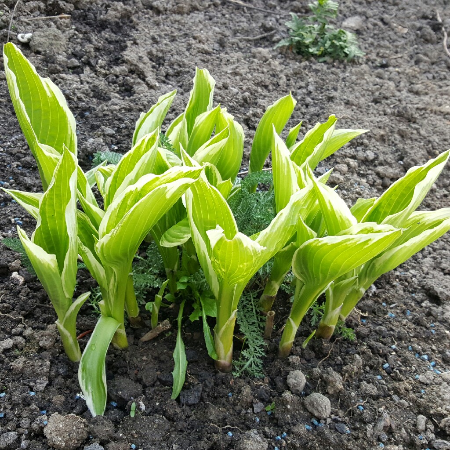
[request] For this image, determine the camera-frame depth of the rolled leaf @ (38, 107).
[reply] approximately 762 millimetres
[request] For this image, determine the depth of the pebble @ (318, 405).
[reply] approximately 765 millimetres
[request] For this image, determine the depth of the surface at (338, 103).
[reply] approximately 1266 millimetres
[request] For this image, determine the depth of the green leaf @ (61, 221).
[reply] approximately 686 millimetres
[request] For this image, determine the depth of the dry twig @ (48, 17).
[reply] approximately 1207 millimetres
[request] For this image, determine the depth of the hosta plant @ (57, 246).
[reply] approximately 702 millimetres
